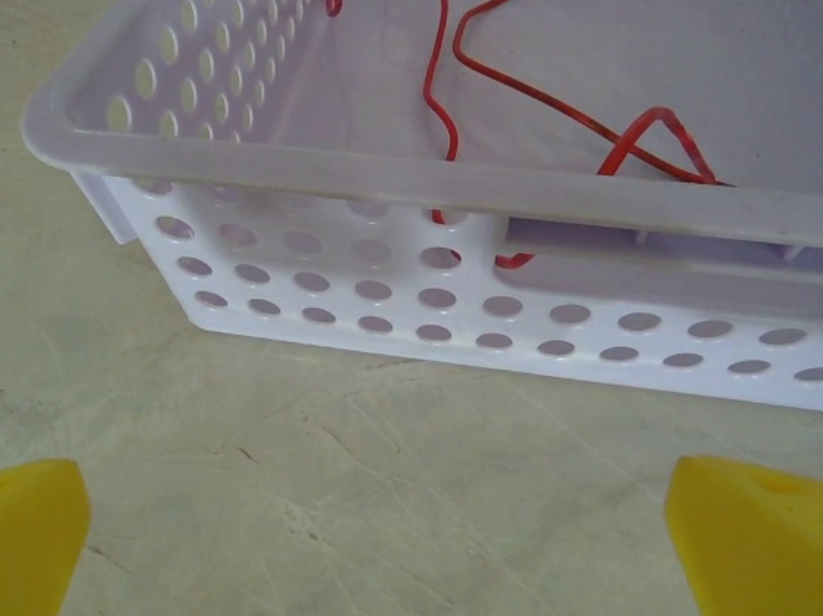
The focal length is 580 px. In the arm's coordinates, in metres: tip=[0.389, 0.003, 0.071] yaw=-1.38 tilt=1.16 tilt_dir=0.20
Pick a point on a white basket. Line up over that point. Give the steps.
White basket: pixel (292, 165)
Going straight down, the gripper lands at: (378, 572)
Offset right in the image ≈ -0.013 m
Offset up in the image ≈ 0.043 m
Image right, in the arm's axes = (cos(yaw), sin(yaw)) = (cos(-1.38), sin(-1.38)) = (0.190, -0.982)
Image up, in the arm's axes = (-sin(yaw), cos(yaw)) = (0.982, 0.190)
Move = offset right × image right + offset up × image up = -0.013 × (0.190, -0.982) + 0.043 × (0.982, 0.190) = (0.040, 0.021) m
Goal = tip + move = (0.389, 0.003) + (0.040, 0.021) = (0.429, 0.024) m
Distance to move = √(0.040² + 0.021²) = 0.045 m
Lined up before moving (within 0.02 m)? 0.045 ≥ 0.02, so no
